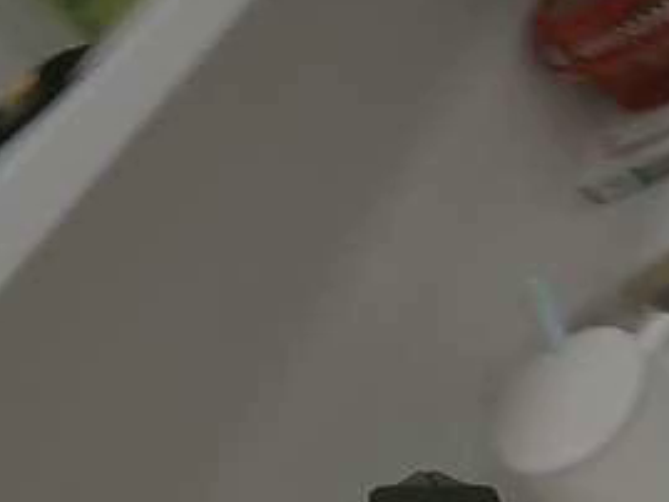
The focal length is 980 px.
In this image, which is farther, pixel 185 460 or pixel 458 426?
pixel 458 426

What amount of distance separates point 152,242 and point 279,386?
11.0cm

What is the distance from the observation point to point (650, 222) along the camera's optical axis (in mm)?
667

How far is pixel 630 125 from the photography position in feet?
2.501

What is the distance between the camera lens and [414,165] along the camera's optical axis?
2.224 feet

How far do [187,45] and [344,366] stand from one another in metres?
0.337

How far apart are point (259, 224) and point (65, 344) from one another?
0.142 meters

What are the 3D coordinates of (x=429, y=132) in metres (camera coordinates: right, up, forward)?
(0.067, 0.084, 0.695)

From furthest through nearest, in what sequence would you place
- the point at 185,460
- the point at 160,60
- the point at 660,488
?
the point at 185,460 → the point at 660,488 → the point at 160,60

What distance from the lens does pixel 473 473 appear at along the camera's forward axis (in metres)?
0.606

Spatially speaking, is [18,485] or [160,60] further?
[18,485]

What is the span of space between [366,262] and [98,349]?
195 millimetres

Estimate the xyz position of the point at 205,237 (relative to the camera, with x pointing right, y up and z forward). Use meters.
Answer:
(-0.072, 0.008, 0.556)

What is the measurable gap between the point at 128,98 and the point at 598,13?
20.26 inches

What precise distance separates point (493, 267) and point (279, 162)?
19.2 cm

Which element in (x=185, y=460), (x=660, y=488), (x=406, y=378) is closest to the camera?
(x=660, y=488)

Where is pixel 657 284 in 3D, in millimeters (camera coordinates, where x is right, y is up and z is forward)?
(196, -20, 585)

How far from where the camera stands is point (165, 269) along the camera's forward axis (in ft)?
1.754

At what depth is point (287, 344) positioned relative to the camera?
57.4 cm

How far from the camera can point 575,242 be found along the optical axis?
2.359ft

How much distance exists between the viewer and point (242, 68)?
0.601m

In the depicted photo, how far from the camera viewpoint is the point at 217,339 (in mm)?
545
